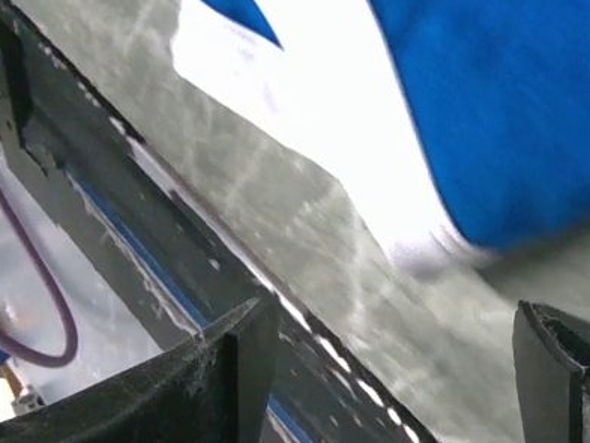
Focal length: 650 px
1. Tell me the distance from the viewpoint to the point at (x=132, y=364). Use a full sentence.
Measured from the camera, the point at (x=132, y=364) is 40.1 centimetres away.
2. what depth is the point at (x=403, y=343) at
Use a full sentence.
Along the camera's viewing axis, the point at (x=403, y=343) is 18.8 centimetres out.
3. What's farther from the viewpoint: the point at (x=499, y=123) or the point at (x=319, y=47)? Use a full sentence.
Comparing how far the point at (x=499, y=123) and the point at (x=319, y=47) are from the camera, the farther is the point at (x=319, y=47).
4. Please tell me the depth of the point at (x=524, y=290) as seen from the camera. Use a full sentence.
The range from the camera to the point at (x=524, y=290) is 14.2 centimetres.
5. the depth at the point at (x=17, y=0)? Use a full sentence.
The camera is separated from the point at (x=17, y=0) by 33.4 centimetres.
